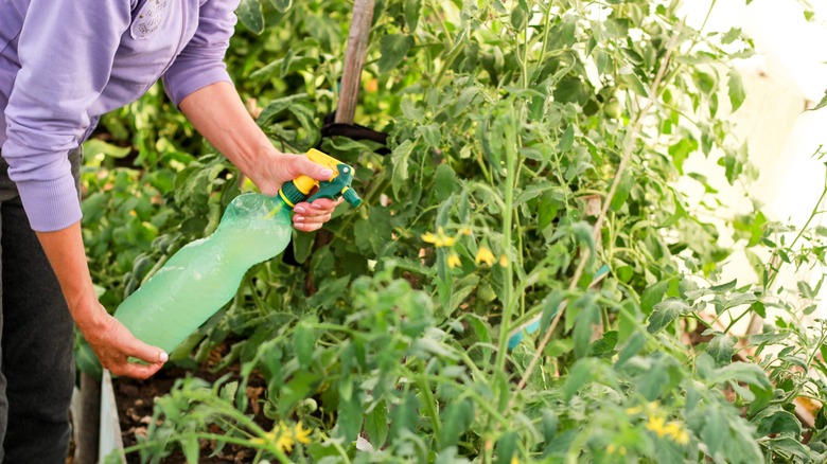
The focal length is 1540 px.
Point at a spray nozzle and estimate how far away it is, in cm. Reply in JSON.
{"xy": [324, 185], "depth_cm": 187.9}
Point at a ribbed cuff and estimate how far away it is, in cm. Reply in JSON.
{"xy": [192, 81], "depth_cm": 201.9}
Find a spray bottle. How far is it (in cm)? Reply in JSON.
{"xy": [225, 257], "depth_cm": 195.9}
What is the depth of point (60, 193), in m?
1.751
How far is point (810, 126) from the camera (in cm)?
245.0
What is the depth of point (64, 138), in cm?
172.1
